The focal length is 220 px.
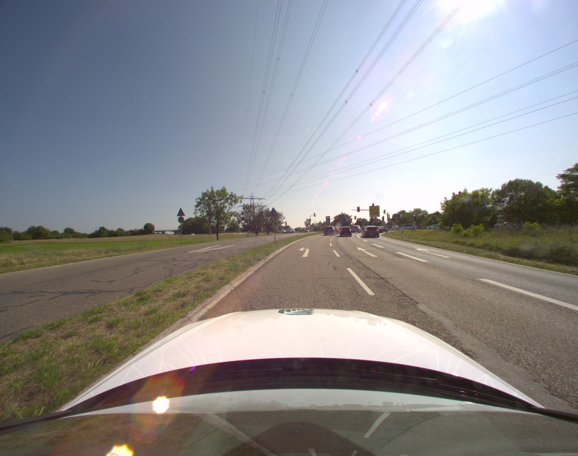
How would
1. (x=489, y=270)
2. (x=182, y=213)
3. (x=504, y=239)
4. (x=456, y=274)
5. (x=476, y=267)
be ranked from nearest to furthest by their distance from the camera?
(x=456, y=274) < (x=489, y=270) < (x=476, y=267) < (x=504, y=239) < (x=182, y=213)

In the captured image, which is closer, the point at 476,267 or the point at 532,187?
the point at 476,267

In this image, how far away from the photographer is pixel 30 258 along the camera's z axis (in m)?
10.5

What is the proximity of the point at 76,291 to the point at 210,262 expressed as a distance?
4.42 metres

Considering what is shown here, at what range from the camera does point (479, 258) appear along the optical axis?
9802 mm

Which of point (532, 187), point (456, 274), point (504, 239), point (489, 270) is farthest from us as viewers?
point (532, 187)

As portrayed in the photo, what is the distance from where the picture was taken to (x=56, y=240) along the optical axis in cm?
5619

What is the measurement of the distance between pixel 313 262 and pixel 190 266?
488 cm

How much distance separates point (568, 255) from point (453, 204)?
32.3 meters

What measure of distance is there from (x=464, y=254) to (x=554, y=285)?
6316mm

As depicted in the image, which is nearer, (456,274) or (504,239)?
(456,274)

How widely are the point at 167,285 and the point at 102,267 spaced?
19.2 ft

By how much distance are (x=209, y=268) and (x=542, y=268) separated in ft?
38.3

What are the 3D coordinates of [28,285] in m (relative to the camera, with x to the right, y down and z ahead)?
(-7.31, 1.61, 5.97)

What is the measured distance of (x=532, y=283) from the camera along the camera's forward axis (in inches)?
217

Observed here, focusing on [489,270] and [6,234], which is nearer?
[489,270]

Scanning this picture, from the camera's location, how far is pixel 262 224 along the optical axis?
43674mm

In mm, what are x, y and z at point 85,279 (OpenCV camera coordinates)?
(-6381, 1606, 6644)

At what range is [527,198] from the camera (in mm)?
32969

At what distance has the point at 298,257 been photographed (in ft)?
34.3

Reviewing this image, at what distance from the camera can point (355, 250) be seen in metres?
13.2

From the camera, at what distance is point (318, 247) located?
50.3 feet

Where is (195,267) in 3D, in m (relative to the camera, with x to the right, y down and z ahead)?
(-3.71, 1.53, 8.22)
